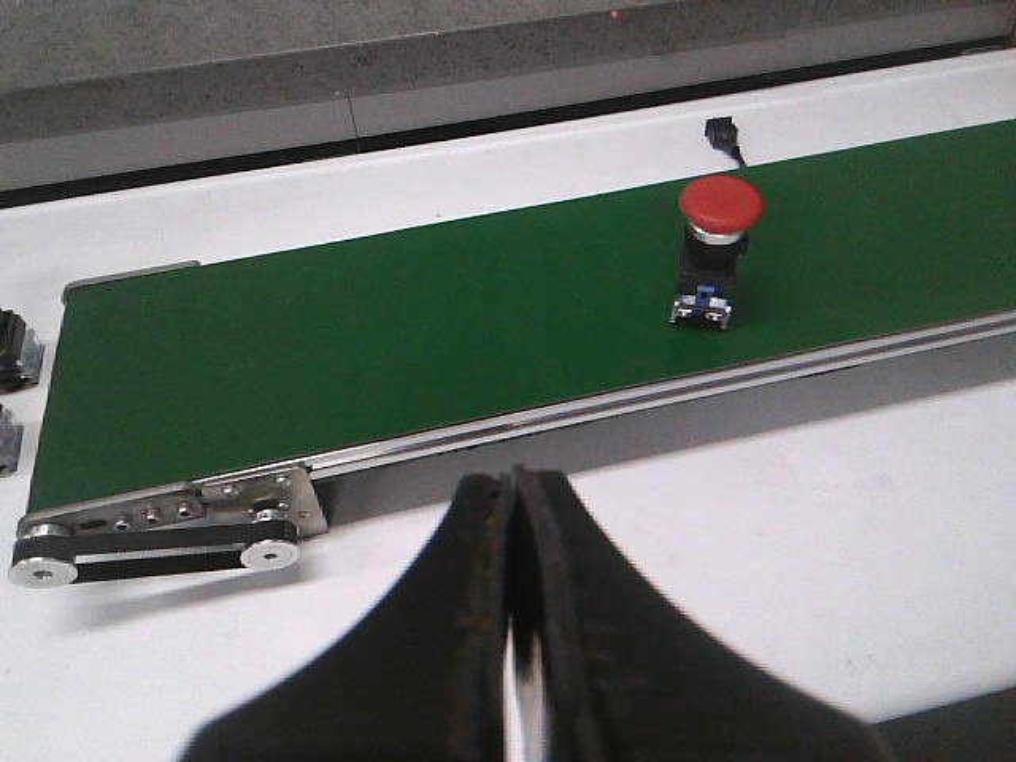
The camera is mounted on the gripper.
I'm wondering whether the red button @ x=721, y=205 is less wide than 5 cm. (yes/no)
Yes.

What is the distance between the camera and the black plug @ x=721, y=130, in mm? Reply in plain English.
The estimated depth of the black plug @ x=721, y=130 from the camera is 622 mm.

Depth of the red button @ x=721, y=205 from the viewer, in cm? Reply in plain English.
In camera coordinates, the red button @ x=721, y=205 has a depth of 37 cm.

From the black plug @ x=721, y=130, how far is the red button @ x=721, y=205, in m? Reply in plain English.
Taking depth into account, the black plug @ x=721, y=130 and the red button @ x=721, y=205 are 0.28 m apart.

